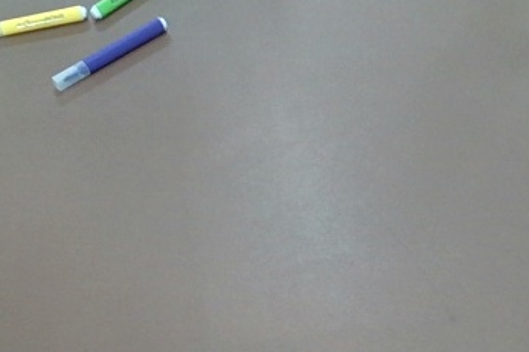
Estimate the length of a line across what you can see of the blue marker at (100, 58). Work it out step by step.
Physical size ≈ 13.0 cm
Opposite edges: (55, 84), (165, 22)
Size in the image = √((165 - 55)² + (84 - 22)²) = 126 px
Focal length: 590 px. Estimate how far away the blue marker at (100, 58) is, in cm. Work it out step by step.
Depth = focal length × physical size / size in the image = 590 × 13.0 / 126 = 60.9 cm
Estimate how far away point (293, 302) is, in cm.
38.7
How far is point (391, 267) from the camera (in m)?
0.393
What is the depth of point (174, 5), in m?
0.645
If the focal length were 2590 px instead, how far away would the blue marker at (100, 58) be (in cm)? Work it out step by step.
Depth = focal length × physical size / size in the image = 2590 × 13.0 / 126 = 267.2 cm
